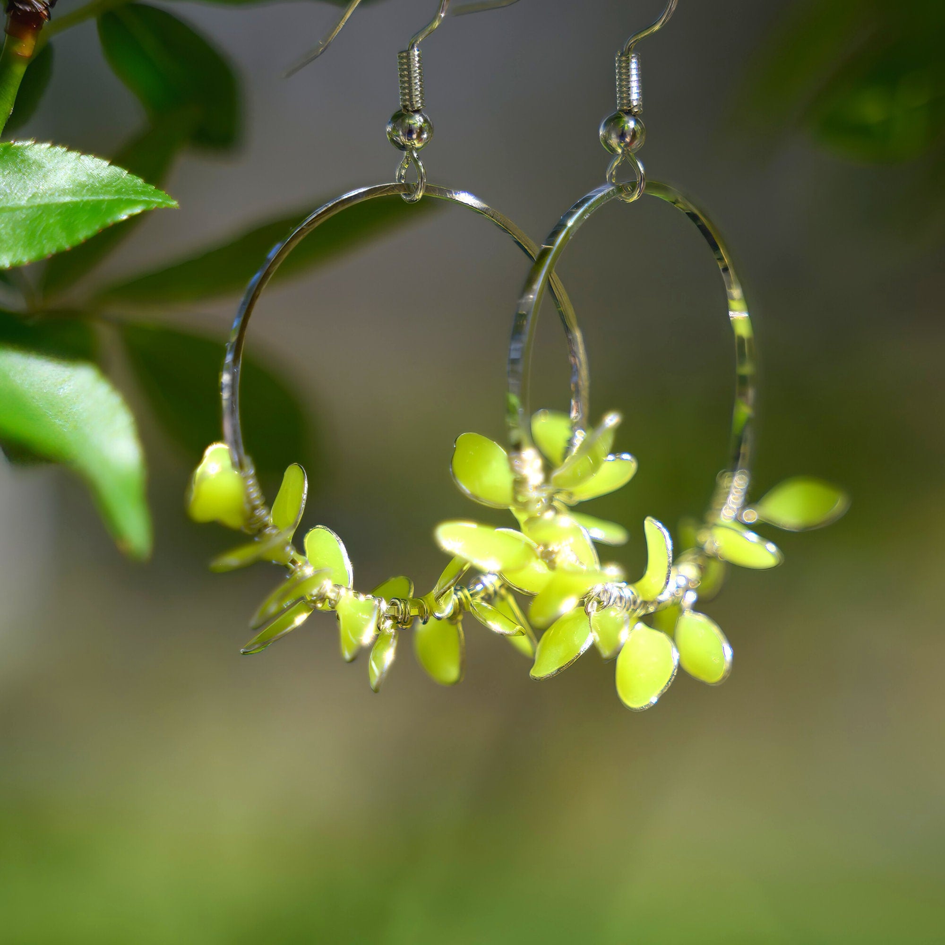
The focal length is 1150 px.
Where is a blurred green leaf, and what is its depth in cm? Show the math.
Location: (256, 245)
Endpoints: (100, 296), (434, 203)
Span in the image = sqrt((434 - 100)^2 + (296 - 203)^2) = 347 px
True span ≈ 2.9 cm
Distance = focal length * true span / span in the image = 1150 * 2.9 / 347 = 9.6 cm
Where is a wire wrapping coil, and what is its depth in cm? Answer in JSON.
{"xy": [411, 78], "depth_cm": 8.2}
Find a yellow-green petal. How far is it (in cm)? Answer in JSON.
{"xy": [800, 504], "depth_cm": 9.4}
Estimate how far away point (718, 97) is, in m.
0.117
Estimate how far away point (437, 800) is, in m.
0.119
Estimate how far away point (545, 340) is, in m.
0.123
